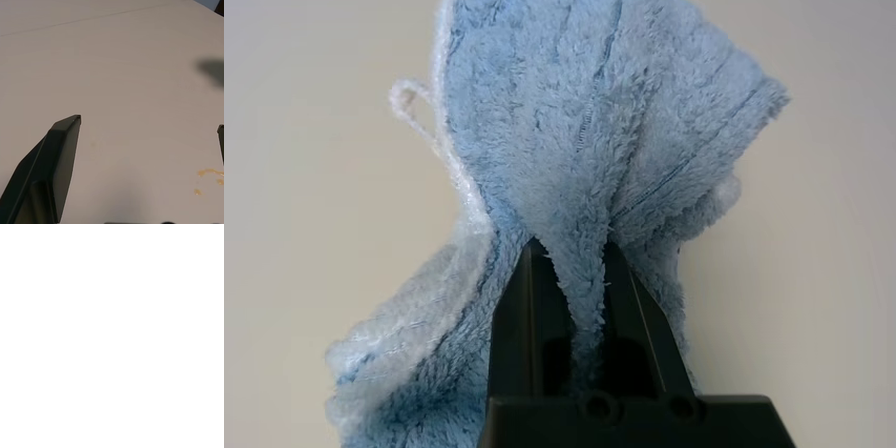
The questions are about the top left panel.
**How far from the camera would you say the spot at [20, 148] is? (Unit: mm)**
232 millimetres.

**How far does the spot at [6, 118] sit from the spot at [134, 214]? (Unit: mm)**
157 millimetres.

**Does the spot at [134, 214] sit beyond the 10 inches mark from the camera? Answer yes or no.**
No.

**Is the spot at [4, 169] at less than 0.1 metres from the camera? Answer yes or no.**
No.

